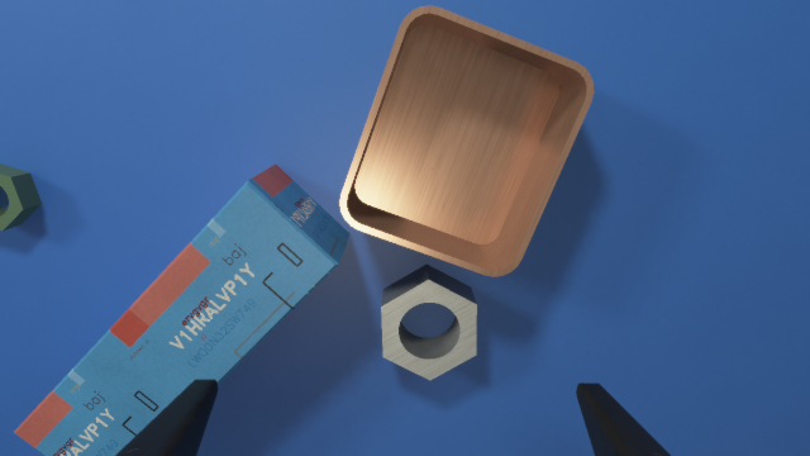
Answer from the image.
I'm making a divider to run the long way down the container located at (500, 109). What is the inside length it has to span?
6 centimetres
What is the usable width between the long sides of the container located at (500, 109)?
5 centimetres
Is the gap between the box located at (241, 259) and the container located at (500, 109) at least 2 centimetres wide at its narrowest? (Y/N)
N
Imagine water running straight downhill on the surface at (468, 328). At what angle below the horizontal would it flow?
0 deg
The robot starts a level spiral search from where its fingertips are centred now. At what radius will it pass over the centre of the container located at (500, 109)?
6 centimetres
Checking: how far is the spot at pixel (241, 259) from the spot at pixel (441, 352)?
8 centimetres
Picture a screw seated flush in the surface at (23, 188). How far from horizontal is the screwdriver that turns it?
0 deg
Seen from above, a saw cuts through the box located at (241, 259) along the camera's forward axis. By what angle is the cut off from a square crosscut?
45 deg
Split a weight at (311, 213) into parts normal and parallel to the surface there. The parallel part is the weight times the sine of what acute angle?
90 deg
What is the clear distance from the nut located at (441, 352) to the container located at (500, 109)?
1 centimetre
